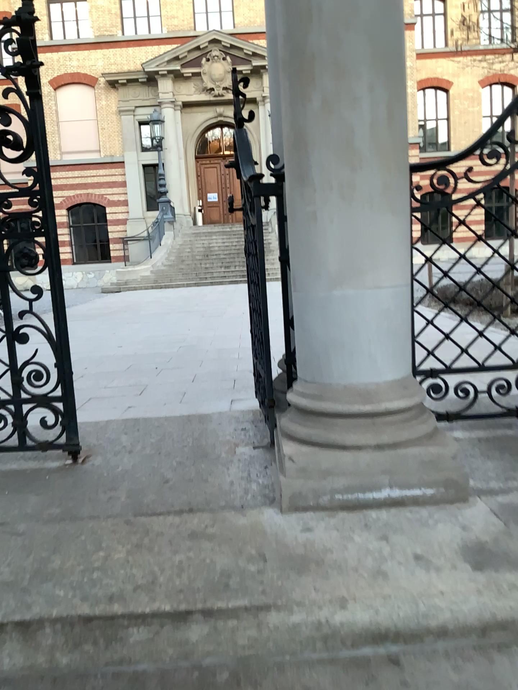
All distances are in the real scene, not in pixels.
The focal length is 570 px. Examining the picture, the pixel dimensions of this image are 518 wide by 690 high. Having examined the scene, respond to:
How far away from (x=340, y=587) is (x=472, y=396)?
4.22 feet

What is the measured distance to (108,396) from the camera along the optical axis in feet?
11.8

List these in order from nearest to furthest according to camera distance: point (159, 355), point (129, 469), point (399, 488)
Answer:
point (399, 488) < point (129, 469) < point (159, 355)

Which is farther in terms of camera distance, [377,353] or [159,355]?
[159,355]

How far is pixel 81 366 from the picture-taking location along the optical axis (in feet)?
14.6

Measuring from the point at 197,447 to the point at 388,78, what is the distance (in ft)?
5.11

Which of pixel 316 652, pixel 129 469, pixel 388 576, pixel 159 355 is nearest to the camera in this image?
pixel 316 652

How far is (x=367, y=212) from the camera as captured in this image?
1717mm

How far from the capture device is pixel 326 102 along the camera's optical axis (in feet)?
5.52

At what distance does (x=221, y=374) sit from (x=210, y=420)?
3.47 ft

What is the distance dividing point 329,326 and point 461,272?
835mm

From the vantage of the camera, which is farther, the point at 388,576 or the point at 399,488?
the point at 399,488

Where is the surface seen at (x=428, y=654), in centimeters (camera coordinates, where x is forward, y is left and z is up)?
(126, -38, -70)

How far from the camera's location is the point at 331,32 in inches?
65.7

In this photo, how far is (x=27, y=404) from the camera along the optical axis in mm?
2348

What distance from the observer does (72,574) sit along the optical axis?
146cm

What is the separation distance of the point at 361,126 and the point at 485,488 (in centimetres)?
117

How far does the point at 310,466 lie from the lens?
175 cm

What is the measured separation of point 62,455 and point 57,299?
2.10ft

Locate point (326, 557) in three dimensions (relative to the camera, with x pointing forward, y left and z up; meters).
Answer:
(1.48, -0.18, -0.57)

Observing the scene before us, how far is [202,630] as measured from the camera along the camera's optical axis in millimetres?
1253

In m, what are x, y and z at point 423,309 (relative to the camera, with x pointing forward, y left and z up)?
(2.31, -0.67, 0.11)

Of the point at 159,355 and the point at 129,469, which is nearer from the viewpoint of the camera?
the point at 129,469
